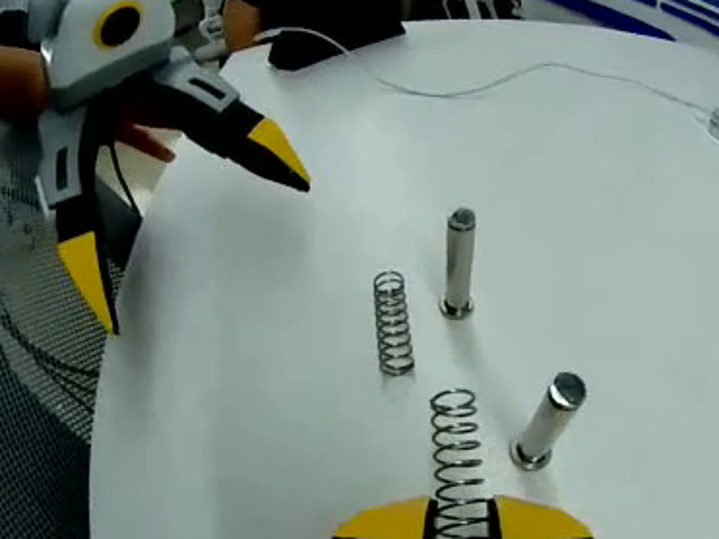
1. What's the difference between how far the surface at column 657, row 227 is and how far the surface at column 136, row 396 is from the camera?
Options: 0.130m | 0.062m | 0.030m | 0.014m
0.030m
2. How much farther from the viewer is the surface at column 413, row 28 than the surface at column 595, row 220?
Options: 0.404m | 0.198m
0.404m
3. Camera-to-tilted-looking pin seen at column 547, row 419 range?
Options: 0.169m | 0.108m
0.108m
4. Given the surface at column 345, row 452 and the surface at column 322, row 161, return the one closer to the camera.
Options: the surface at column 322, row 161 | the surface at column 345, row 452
the surface at column 345, row 452
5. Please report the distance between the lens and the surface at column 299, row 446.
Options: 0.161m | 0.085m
0.161m
